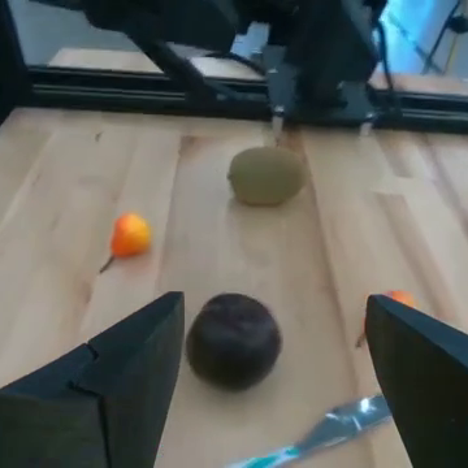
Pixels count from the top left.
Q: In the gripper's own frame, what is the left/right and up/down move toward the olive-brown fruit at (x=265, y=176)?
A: Right: 0.8 cm, down: 2.6 cm.
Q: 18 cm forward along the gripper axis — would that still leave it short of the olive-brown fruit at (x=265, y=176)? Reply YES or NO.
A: YES.
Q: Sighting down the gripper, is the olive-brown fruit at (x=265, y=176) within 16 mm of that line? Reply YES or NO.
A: NO.
